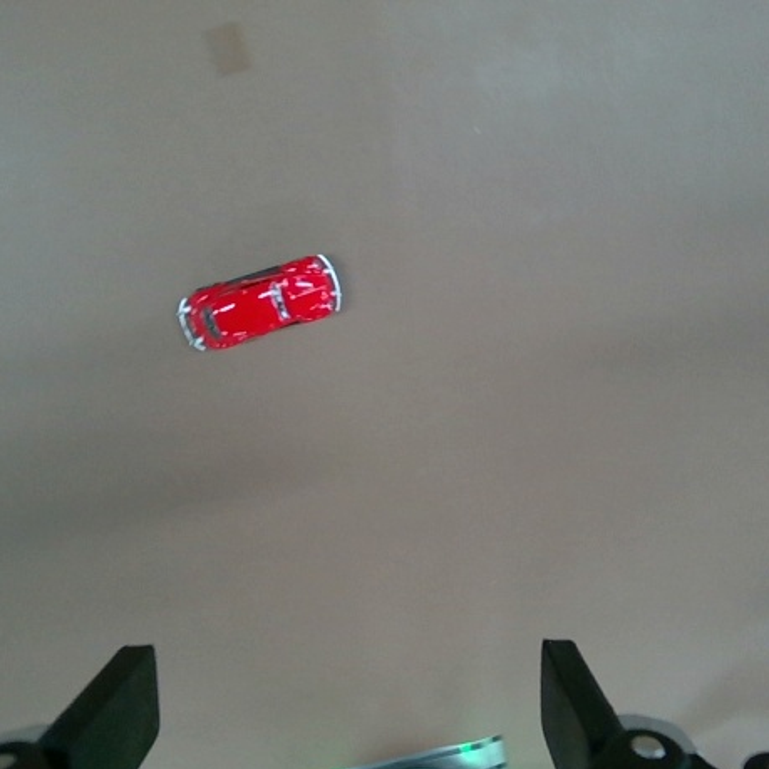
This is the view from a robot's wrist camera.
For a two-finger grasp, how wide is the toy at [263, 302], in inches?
I'd put it at 1.7 inches.
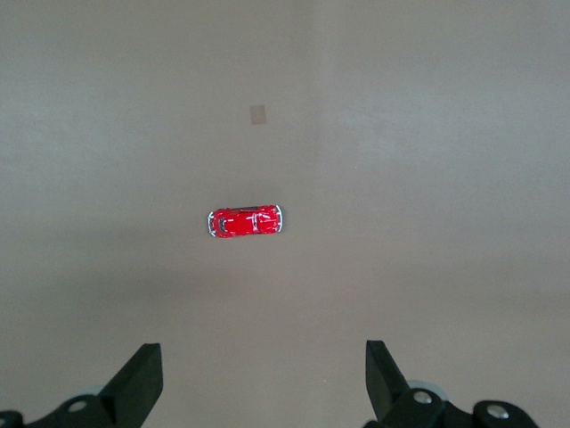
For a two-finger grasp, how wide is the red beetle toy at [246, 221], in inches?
I'd put it at 1.6 inches.
